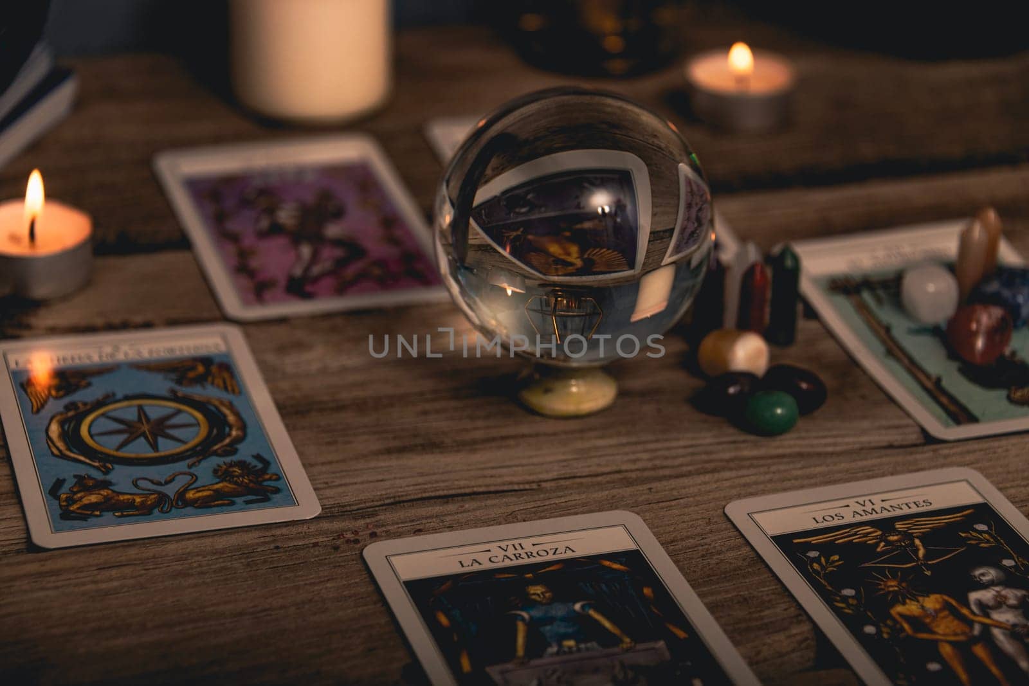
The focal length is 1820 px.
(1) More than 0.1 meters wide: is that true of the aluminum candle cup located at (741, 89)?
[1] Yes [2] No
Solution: 2
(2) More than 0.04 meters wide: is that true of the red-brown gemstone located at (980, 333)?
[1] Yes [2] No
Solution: 2
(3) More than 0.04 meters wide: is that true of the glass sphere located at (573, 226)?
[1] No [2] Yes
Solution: 2
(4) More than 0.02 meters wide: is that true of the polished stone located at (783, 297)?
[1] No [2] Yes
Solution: 1
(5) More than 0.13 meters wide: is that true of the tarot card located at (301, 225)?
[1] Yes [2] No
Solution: 2
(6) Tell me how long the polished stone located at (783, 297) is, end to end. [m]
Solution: 0.030 meters
